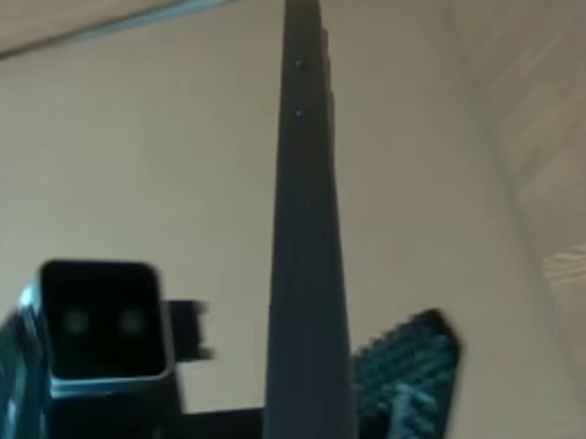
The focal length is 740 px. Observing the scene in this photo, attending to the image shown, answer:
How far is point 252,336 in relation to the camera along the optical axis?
35.58 inches

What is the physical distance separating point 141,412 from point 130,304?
0.04m

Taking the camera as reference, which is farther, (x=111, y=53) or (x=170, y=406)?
(x=111, y=53)

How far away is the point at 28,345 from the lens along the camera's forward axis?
135 mm

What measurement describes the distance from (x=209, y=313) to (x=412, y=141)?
339mm

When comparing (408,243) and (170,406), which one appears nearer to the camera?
(170,406)

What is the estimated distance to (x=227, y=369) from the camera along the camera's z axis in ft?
2.94

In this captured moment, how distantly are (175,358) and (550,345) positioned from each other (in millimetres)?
767

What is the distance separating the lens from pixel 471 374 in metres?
0.90

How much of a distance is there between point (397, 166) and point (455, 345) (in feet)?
2.55

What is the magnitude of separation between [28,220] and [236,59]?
12.92 inches

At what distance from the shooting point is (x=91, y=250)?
0.92 meters

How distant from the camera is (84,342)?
236mm

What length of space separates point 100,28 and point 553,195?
58.9 centimetres

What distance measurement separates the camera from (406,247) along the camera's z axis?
36.58 inches

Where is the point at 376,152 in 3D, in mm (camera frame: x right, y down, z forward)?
(108, -84, 947)

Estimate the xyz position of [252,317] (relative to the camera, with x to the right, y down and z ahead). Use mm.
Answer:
(-49, 123, 908)

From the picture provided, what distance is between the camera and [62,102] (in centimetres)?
94.9

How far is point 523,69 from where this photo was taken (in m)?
0.80

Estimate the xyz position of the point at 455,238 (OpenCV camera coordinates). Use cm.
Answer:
(20.9, 2.5, 93.2)
